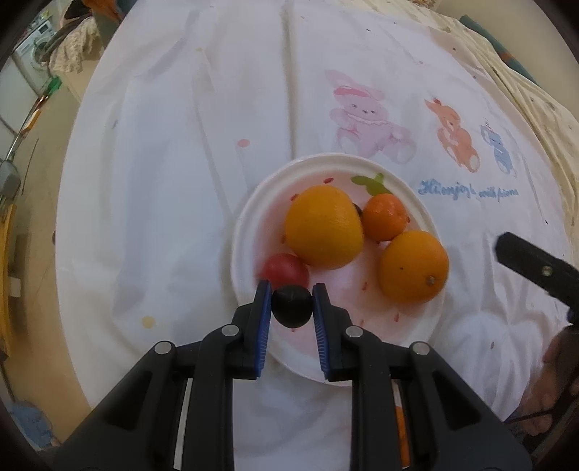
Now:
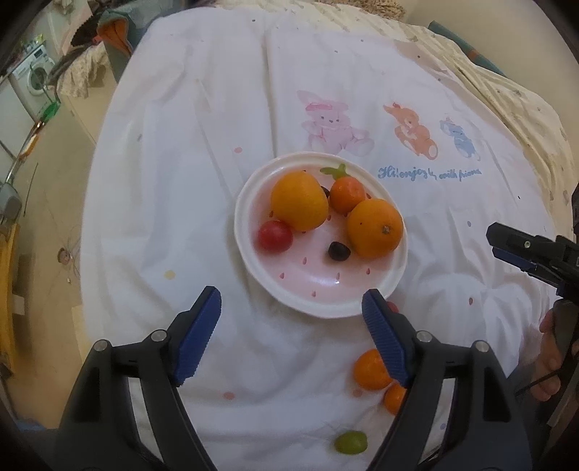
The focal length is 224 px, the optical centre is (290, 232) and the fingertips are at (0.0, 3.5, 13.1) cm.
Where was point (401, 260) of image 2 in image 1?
[436, 305]
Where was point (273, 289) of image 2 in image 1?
[278, 350]
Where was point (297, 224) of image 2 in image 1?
[318, 262]
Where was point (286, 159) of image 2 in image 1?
[308, 162]
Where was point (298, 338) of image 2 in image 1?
[304, 399]
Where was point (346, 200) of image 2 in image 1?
[384, 227]
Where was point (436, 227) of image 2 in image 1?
[473, 260]
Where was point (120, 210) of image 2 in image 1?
[89, 223]
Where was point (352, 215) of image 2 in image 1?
[390, 251]
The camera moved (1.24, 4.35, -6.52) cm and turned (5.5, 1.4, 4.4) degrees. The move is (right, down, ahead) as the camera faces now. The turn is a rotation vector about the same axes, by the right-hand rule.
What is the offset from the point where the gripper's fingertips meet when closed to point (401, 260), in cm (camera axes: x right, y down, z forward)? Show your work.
Same point in image 1: (436, 305)
Lens distortion: too large to triangulate
Depth by eye: about 23.1 cm
Right of the camera: about 12.6 cm
Down from the camera: about 3.1 cm
From the fingertips = (right, down, depth) - fingertips = (12.6, 3.1, 23.1) - (0.0, 3.5, 13.1) = (12.6, -0.4, 10.0) cm
If I closed now, would that point be between the fingertips? no
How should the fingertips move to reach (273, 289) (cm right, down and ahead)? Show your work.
Same point in image 1: (278, 350)
Lens distortion: too large to triangulate
Depth by eye: about 19.4 cm
Right of the camera = (x - centre x) * depth / focal length = (273 - 290) * 19.4 / 224 = -1.5 cm
Down from the camera = (y - centre y) * depth / focal length = (289 - 232) * 19.4 / 224 = 4.9 cm
From the fingertips = (right, down, depth) - fingertips = (-1.5, 4.9, 19.4) - (0.0, 3.5, 13.1) = (-1.5, 1.4, 6.3) cm
If I closed now, would that point be between the fingertips? no
